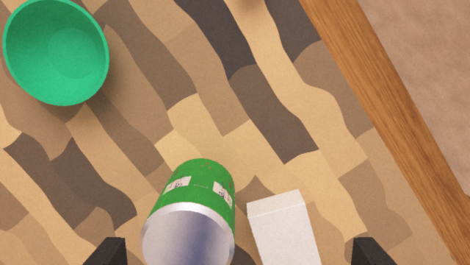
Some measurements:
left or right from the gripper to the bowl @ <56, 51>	Left
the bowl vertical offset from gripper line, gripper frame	Up: 9.4 centimeters
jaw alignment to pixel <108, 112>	Left: 13.7 centimeters; up: 3.2 centimeters
